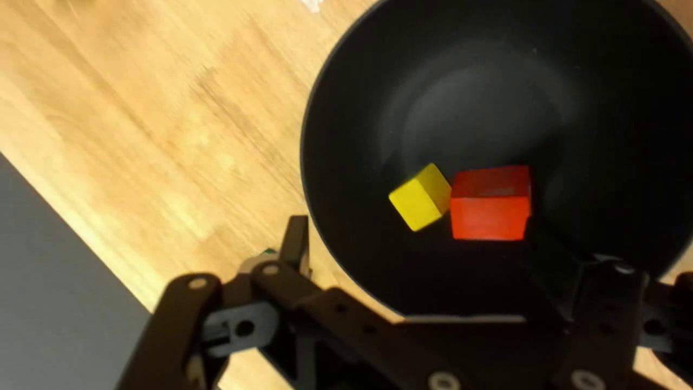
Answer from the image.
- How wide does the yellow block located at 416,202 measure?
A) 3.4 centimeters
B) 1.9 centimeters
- A
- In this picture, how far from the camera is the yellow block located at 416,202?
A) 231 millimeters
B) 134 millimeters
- A
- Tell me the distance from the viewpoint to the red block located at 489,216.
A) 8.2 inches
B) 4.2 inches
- A
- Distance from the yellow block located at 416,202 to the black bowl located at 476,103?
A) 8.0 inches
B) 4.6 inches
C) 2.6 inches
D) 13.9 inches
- C
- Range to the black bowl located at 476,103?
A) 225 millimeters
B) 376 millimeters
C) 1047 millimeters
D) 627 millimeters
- A
